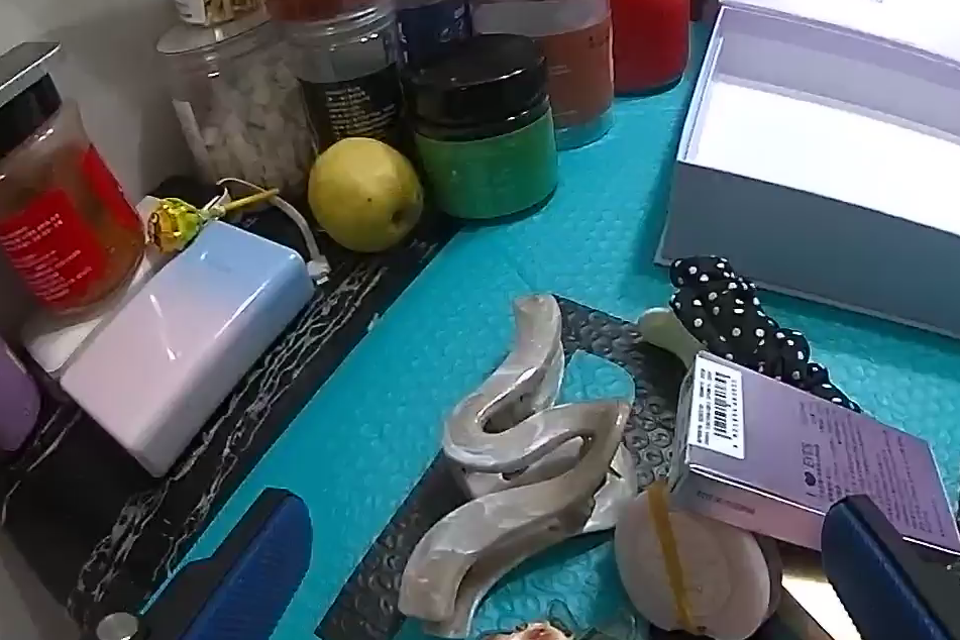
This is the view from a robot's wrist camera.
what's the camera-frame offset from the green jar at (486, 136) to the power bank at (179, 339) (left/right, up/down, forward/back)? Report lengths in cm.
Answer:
12.6 to the left, then 9.3 down, then 5.2 back
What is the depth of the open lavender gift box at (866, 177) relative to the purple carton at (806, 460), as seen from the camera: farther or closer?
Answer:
farther
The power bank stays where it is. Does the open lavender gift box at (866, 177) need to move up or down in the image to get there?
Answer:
down
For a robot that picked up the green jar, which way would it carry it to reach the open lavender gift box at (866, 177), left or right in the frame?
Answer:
right
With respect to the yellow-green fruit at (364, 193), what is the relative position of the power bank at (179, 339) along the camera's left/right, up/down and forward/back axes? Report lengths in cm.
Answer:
7.1 to the left, then 6.6 down, then 4.5 back
